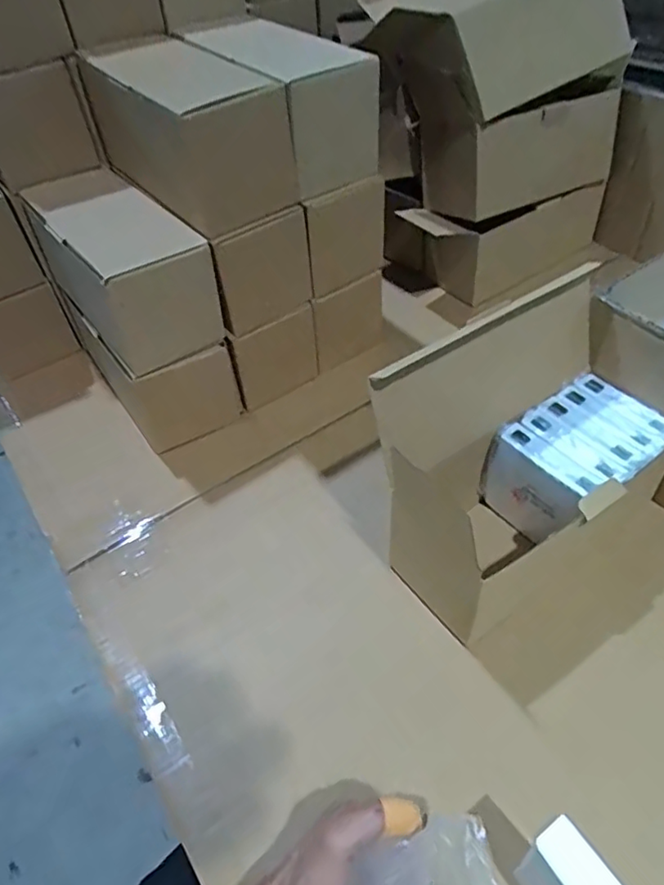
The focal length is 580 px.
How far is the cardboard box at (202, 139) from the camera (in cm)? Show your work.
Endpoints: (98, 133), (291, 133)
Actual size ≈ 17.2 cm
Apparent size = 291 - 98 = 193 px
Depth = focal length × actual size / apparent size = 580 × 17.2 / 193 = 51.7 cm
